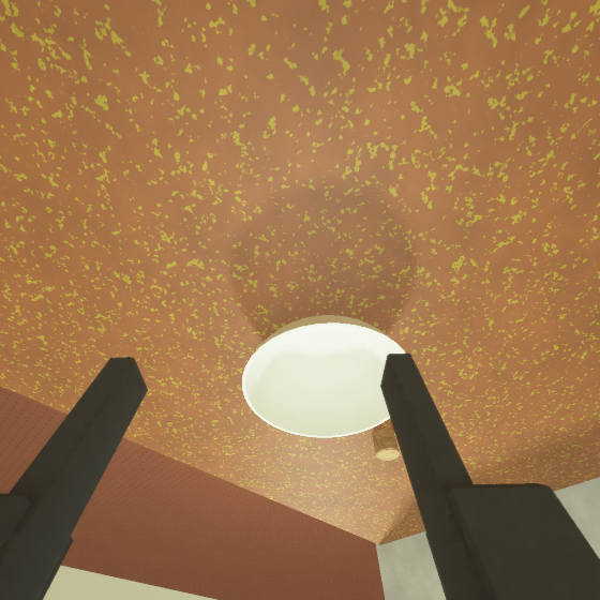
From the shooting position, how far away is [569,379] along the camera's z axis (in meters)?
0.332

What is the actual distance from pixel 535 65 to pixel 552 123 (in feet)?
0.128

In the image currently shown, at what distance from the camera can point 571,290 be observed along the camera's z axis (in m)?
0.265

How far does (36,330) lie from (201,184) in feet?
0.786

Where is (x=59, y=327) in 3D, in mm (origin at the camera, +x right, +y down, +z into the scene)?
(-242, 27, 291)

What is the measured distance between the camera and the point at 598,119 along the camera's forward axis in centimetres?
19.1

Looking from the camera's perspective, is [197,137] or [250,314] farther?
[250,314]

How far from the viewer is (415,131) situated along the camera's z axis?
0.195 metres

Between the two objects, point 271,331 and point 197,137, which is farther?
point 271,331

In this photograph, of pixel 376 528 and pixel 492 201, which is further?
pixel 376 528

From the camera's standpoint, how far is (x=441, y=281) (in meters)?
0.260

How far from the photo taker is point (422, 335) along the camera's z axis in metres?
0.295

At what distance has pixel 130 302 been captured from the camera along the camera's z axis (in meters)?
0.274

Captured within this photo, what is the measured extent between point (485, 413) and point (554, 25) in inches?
14.69

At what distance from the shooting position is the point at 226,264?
0.251 m

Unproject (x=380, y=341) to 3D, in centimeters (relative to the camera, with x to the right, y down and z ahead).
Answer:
(7.5, 3.8, 26.9)

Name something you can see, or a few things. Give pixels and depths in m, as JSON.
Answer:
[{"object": "bowl", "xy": [320, 377], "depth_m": 0.323}, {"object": "cylinder", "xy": [385, 445], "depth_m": 0.366}]
